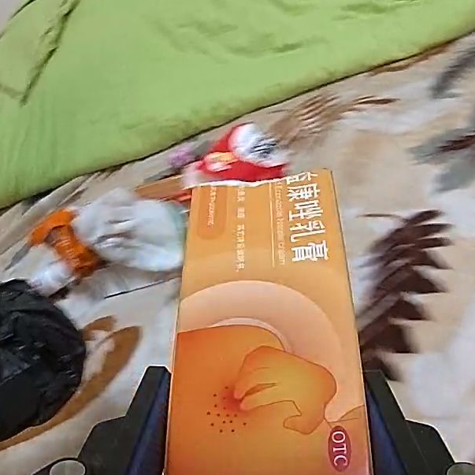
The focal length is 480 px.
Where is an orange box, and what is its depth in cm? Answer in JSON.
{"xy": [268, 438], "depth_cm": 9.8}
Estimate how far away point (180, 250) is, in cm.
40.6
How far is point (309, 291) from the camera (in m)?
0.116
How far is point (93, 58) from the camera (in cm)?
72.2
